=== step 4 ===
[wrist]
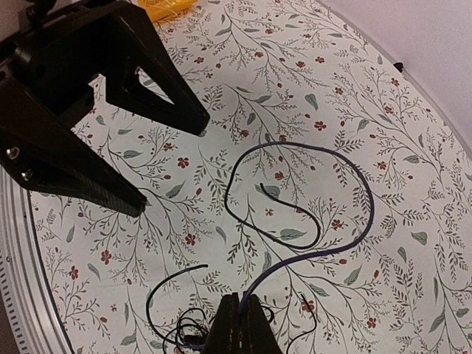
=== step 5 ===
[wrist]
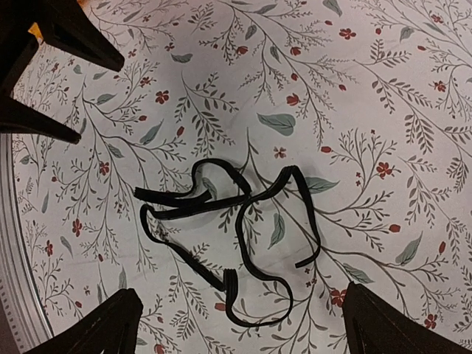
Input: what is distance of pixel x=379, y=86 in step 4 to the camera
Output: About 37.0 cm.
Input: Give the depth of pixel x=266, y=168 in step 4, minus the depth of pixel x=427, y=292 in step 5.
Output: 18.0 cm.
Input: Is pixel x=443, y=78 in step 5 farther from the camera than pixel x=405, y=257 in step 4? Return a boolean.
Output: False
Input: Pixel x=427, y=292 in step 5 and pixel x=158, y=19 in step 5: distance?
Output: About 41.2 cm.
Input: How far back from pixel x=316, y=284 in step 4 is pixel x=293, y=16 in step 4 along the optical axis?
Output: About 17.8 cm.
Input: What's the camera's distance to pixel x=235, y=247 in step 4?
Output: About 29.2 cm.
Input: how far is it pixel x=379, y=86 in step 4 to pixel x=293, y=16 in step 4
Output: About 23.4 cm.
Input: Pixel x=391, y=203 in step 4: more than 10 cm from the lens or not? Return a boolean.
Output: True
